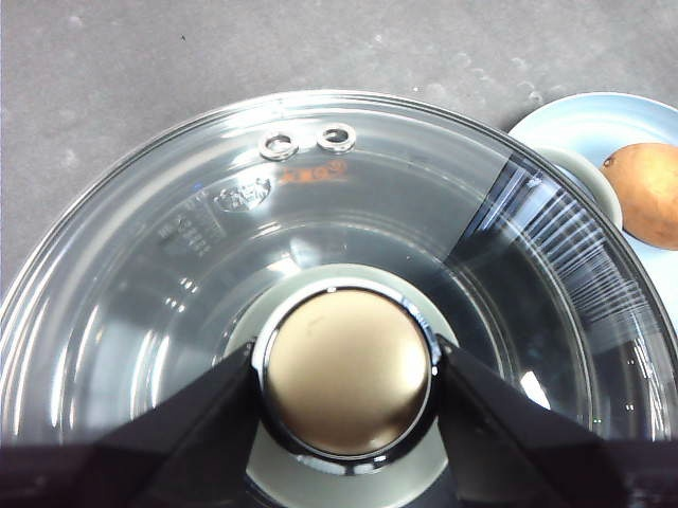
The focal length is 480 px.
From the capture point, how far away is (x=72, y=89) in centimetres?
37.1

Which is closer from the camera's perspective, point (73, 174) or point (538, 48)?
point (73, 174)

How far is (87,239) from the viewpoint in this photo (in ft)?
0.544

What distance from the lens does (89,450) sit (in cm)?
6.0

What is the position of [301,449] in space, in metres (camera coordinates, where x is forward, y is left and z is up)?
(0.107, 0.010, -0.043)

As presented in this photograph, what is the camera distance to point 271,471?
0.390 ft

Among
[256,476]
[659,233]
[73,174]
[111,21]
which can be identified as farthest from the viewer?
[111,21]

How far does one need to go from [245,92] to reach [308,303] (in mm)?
304

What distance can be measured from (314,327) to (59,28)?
1.338 feet

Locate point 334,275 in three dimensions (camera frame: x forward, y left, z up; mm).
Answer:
(128, 3, -6)

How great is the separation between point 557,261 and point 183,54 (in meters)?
0.334

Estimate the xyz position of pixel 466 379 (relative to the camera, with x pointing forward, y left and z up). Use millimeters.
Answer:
(104, -26, -27)

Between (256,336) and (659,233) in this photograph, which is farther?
(659,233)

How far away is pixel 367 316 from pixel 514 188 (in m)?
0.100

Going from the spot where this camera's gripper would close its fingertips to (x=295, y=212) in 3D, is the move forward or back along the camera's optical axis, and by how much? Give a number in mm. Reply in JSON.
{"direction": "forward", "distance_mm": 60}

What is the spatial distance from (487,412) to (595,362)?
0.314ft

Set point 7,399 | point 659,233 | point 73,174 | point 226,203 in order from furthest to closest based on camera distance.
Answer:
point 73,174, point 659,233, point 226,203, point 7,399

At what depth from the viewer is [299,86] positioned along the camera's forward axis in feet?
1.243

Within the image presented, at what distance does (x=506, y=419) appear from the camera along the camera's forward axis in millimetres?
87

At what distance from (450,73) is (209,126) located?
10.48 inches

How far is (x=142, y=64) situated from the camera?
0.380 meters

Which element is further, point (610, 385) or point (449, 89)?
point (449, 89)

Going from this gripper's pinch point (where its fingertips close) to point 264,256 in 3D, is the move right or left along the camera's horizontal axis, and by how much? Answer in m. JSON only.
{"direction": "left", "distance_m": 0.033}

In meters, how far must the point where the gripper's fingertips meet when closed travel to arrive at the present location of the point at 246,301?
0.073

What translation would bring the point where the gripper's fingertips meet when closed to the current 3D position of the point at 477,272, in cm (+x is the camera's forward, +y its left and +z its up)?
(5.9, -5.2, 2.0)

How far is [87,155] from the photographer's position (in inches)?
14.00

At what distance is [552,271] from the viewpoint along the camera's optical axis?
0.178 m
